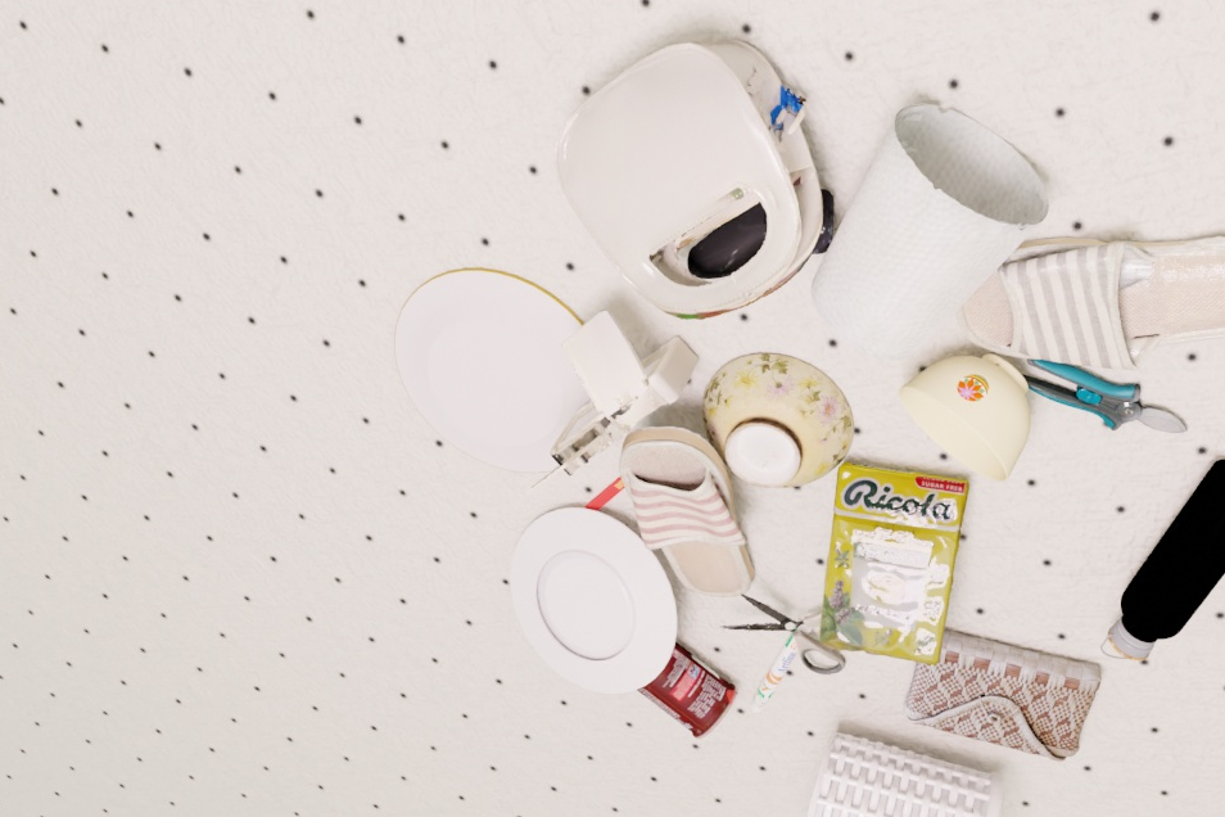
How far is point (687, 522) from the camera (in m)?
1.10
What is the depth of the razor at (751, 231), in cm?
98.8
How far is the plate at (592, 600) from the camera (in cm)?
123.5
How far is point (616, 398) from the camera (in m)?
0.98
